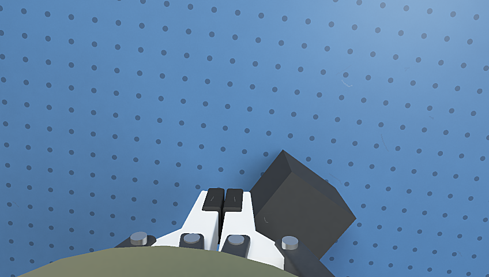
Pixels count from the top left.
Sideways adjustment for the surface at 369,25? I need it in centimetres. Estimate: 6.9 cm to the right.
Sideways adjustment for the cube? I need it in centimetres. Approximately 3.2 cm to the right.
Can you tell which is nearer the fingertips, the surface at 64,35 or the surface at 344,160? It would be the surface at 344,160.
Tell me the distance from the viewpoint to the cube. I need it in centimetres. The cube sits about 15.0 cm away.
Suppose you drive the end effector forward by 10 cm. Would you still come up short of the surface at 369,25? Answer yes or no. No.
